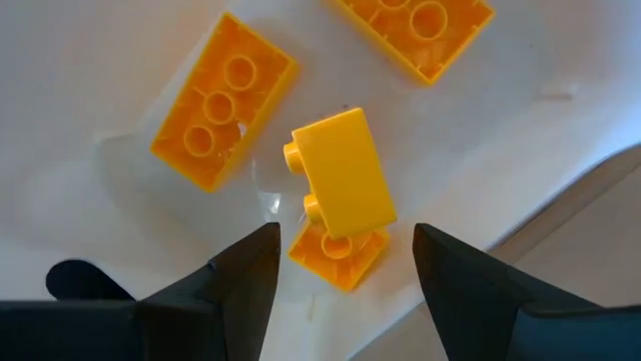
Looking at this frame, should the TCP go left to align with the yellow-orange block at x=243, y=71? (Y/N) Y
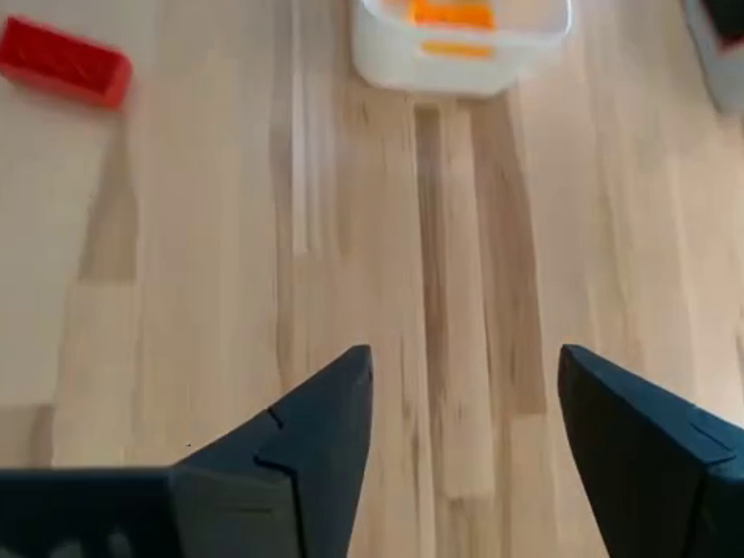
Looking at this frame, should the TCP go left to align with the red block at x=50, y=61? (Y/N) Y
